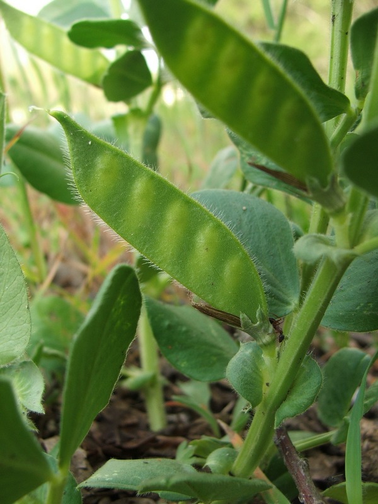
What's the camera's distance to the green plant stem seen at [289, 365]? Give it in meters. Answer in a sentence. From where the picture was taken, the green plant stem seen at [289, 365] is about 0.120m away.
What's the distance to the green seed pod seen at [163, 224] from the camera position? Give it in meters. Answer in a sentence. Looking through the camera, the green seed pod seen at [163, 224] is about 0.126m away.
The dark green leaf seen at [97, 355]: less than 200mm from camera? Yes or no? Yes
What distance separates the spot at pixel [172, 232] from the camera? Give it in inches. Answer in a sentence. Measured from the camera, the spot at pixel [172, 232] is 5.0in away.
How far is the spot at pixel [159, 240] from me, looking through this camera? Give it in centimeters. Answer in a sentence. Measured from the camera, the spot at pixel [159, 240] is 12.5cm away.
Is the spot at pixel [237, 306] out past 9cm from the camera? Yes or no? Yes
